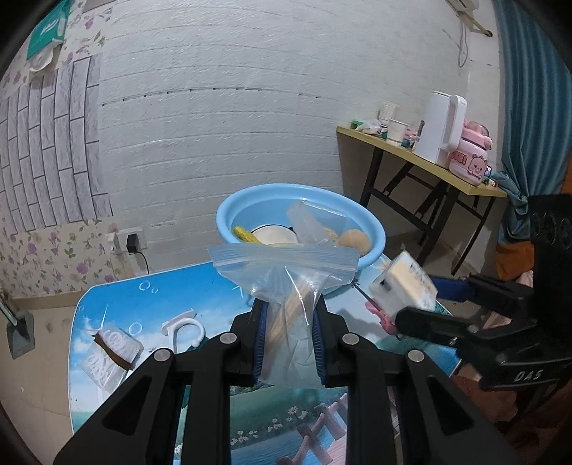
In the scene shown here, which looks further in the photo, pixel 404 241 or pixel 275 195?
pixel 404 241

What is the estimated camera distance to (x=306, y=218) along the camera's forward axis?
270mm

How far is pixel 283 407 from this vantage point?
173 mm

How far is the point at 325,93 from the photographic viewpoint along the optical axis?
685mm

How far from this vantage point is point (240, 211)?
0.35 m

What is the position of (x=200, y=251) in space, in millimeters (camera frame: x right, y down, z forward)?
(-354, 54, 848)

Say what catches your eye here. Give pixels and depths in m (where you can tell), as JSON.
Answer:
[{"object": "clear zip bag", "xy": [286, 272]}, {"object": "side table", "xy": [429, 168], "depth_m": 0.480}, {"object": "white hook", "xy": [187, 321], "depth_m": 0.240}, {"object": "wrapped packet", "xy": [111, 354]}, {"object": "blue basin", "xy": [372, 229], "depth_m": 0.326}]

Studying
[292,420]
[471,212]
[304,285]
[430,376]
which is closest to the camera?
[430,376]

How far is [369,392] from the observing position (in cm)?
4.7

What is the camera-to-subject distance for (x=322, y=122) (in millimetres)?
756

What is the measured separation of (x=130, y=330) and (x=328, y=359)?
0.28 meters

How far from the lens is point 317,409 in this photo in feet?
0.57

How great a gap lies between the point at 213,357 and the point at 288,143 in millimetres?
794

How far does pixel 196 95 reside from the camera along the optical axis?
525 mm

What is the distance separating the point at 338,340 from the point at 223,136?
71.7 centimetres

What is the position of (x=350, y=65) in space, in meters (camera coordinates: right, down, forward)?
(0.250, -0.678, 0.641)

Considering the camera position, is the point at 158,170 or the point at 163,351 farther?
the point at 158,170

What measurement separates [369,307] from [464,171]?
41.2 cm
